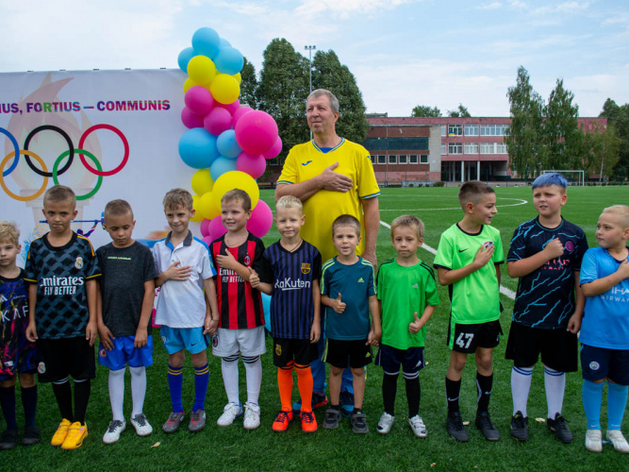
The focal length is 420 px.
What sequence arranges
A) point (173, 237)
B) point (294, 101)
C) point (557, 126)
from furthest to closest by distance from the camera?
point (557, 126), point (294, 101), point (173, 237)

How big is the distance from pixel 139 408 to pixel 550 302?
2.84 meters

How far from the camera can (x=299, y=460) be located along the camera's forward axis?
253 cm

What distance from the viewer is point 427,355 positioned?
158 inches

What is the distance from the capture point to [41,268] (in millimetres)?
2749

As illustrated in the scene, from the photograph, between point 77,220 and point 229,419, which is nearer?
point 229,419

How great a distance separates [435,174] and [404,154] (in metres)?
5.37

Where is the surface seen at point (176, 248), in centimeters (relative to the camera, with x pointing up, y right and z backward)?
(-9, -98, -303)

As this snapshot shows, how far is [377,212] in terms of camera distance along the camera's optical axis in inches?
125

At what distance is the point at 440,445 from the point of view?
2643 mm

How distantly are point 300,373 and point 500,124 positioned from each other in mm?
72577

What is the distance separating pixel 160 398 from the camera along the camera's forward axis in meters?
3.37

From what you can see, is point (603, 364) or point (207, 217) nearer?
point (603, 364)

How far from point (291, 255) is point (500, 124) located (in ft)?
238

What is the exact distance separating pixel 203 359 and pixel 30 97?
4103mm

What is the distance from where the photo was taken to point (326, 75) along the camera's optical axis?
43.9 meters

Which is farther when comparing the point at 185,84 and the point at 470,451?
the point at 185,84

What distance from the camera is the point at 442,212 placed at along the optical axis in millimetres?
15632

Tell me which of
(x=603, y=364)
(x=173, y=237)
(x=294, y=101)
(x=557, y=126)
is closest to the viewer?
(x=603, y=364)

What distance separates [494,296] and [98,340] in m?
3.91

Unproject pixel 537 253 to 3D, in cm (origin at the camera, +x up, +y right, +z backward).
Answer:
(-11, 140, -265)

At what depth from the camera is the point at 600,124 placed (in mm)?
68587

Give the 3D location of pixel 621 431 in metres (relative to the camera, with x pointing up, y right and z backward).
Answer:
(-1.26, 1.98, -2.70)
